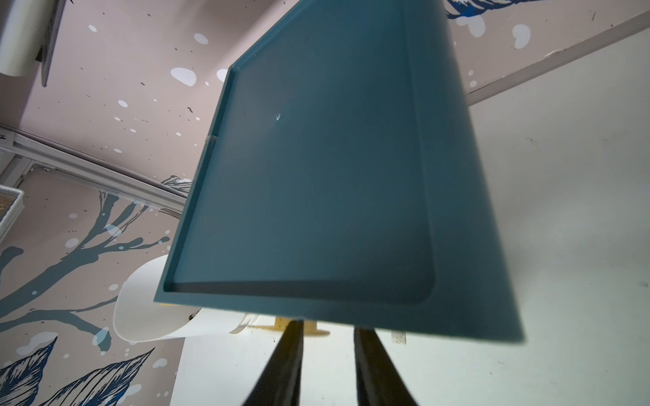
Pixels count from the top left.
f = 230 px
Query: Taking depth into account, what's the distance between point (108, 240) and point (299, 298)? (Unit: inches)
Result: 25in
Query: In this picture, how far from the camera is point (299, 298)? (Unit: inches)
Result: 3in
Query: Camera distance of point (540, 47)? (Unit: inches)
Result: 11in
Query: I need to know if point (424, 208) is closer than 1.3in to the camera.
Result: no
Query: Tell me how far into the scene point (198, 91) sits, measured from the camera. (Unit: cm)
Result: 36cm
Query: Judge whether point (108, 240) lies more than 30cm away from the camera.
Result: yes
